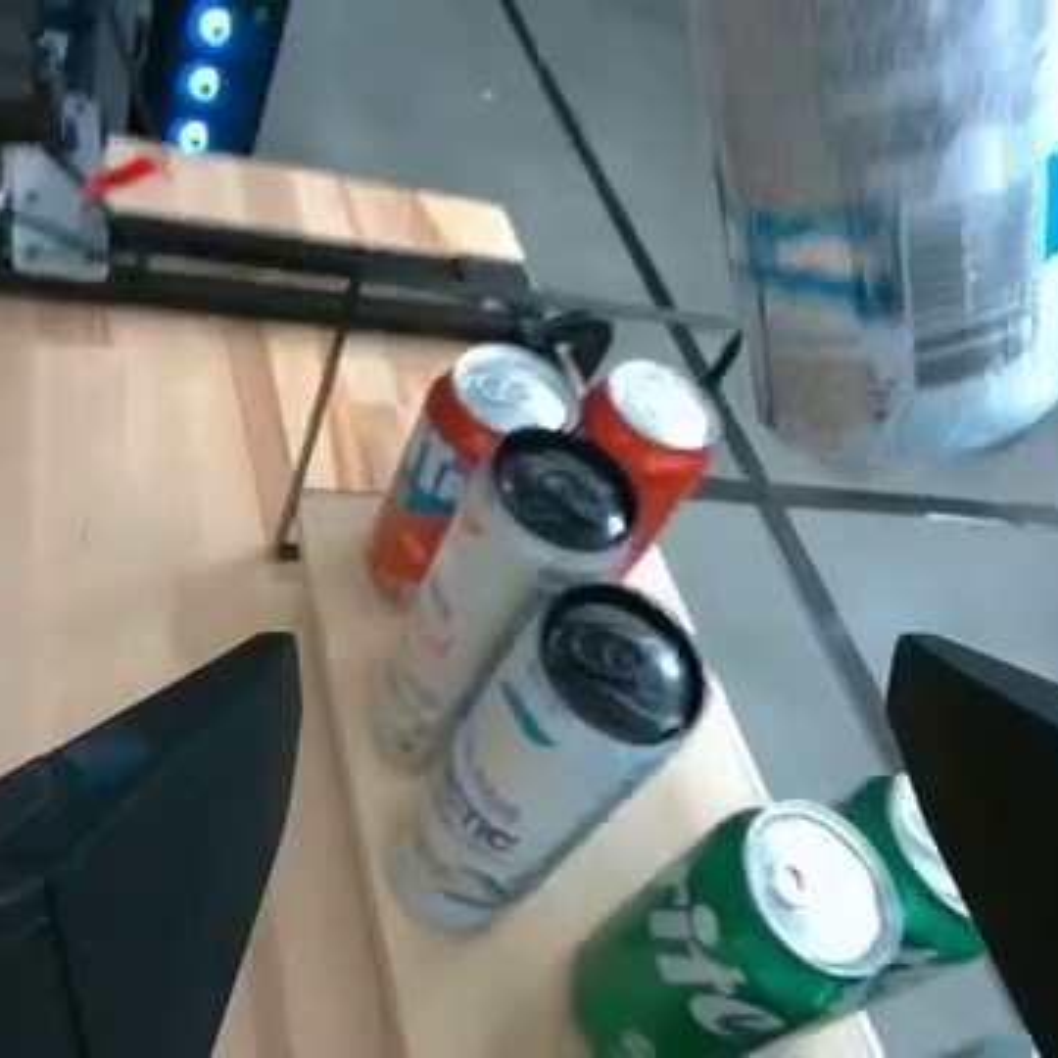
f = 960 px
If the red soda can at 501,392 were moved to exactly where the black-topped can at 592,692 is, would it look smaller in the photo?
no
If the camera moved only as far as the black-topped can at 592,692 is away, would it still fall short of the red soda can at 501,392?
yes
